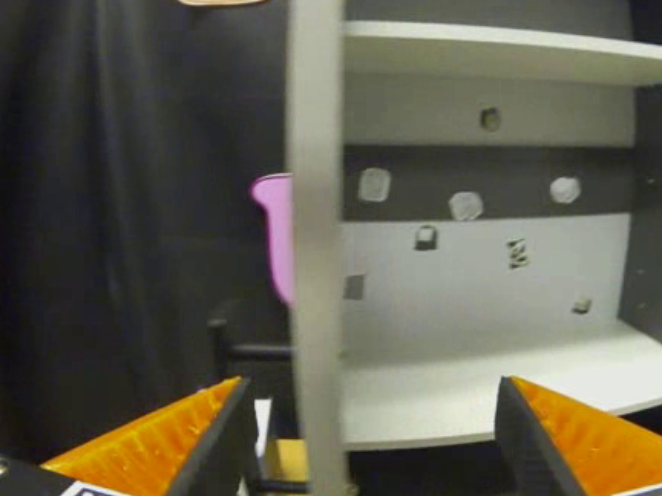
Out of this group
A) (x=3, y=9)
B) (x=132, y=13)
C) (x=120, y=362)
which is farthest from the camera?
(x=120, y=362)

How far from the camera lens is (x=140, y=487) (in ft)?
0.291

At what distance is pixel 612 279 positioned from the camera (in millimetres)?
291

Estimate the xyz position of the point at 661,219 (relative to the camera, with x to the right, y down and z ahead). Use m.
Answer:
(0.198, -0.012, 0.247)

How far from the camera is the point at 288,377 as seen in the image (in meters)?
0.392

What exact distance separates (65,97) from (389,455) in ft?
1.110

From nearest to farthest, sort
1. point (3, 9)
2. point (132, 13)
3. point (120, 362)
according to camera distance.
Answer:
point (3, 9), point (132, 13), point (120, 362)

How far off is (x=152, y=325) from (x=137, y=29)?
10.29 inches

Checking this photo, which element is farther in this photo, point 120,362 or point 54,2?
point 120,362

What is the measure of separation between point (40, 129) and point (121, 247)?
0.388ft

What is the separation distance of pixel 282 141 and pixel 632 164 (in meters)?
0.243

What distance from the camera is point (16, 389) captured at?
0.311 m

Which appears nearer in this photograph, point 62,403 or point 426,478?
point 426,478

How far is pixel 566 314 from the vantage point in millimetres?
296

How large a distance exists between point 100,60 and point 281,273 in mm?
231

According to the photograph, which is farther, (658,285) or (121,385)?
(121,385)

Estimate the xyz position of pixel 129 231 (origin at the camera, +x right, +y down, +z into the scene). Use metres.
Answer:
(-0.155, -0.009, 0.355)

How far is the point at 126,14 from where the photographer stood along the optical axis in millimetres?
312

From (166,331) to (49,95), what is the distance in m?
0.223

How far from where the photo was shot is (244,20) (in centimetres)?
31.6

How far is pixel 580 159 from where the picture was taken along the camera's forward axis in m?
0.269

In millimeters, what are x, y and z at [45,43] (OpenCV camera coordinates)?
(-211, -154, 280)

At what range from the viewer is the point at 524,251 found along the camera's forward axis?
0.284 m
